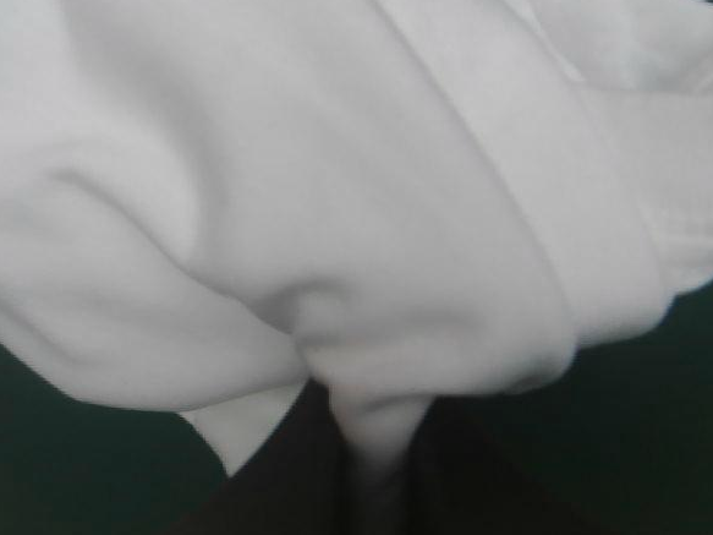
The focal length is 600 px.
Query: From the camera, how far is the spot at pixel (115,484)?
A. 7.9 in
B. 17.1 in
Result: A
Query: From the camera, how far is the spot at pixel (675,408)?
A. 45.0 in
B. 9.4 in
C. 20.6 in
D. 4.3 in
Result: D
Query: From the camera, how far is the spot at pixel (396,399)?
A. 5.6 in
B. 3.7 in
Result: B
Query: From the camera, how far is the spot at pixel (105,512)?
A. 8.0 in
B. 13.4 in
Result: A
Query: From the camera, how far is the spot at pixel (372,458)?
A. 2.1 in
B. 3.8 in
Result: B
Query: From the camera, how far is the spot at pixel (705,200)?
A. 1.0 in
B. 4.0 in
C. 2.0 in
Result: B
